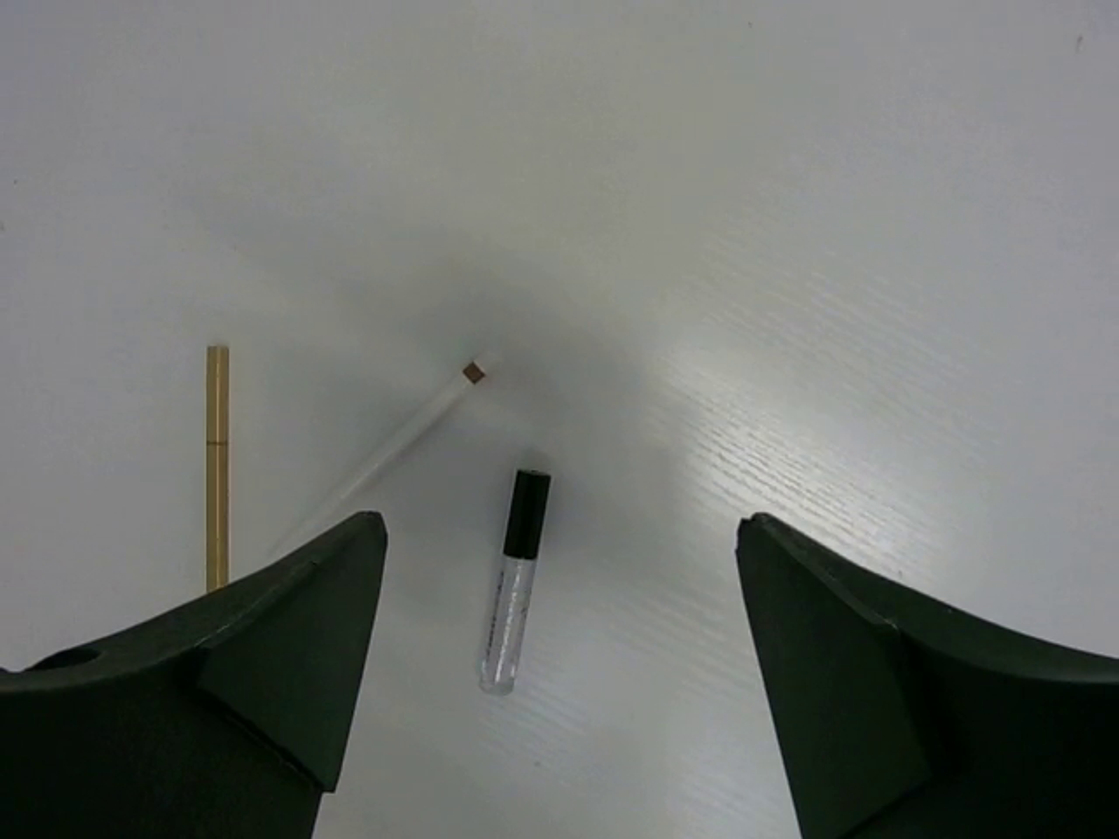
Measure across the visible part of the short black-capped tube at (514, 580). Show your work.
Physical size ≈ 9.2 cm
Edges: (494, 694), (534, 471)
Apparent size = √((534 - 494)² + (694 - 471)²) = 227 px
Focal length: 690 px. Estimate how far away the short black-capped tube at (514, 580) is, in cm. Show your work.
Depth = focal length × physical size / apparent size = 690 × 9.2 / 227 = 28.0 cm
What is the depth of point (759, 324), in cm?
26.9
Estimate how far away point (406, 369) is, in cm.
27.9
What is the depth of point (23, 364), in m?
0.289
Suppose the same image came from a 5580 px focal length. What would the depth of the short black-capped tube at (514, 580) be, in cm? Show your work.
Depth = focal length × physical size / apparent size = 5580 × 9.2 / 227 = 226.1 cm
